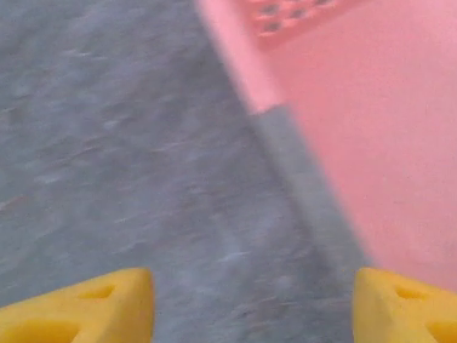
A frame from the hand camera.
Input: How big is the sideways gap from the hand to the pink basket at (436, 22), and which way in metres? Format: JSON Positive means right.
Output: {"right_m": 0.098}
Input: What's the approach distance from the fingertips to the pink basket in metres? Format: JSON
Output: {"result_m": 0.179}
